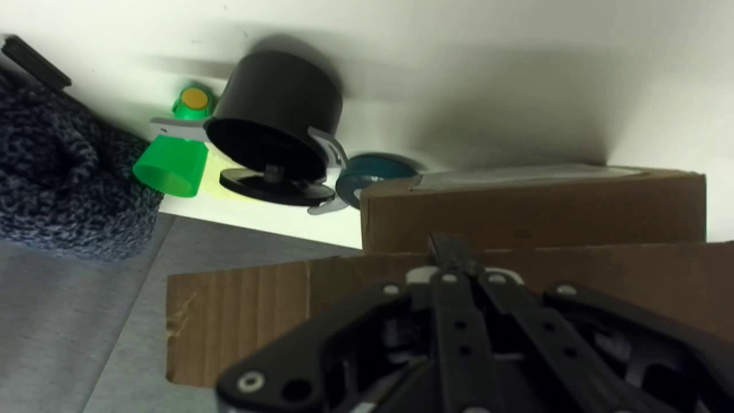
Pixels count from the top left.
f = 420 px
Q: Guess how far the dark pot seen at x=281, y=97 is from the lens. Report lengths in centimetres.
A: 34.8 cm.
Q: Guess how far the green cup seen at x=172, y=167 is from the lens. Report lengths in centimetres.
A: 50.2 cm.
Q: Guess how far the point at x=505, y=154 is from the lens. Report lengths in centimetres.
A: 45.4 cm.
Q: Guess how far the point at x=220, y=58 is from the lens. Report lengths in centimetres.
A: 41.6 cm.
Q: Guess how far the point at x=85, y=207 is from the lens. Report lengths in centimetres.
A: 49.4 cm.
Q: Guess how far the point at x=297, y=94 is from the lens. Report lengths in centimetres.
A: 35.9 cm.
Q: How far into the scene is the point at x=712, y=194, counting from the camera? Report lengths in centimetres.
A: 44.4 cm.
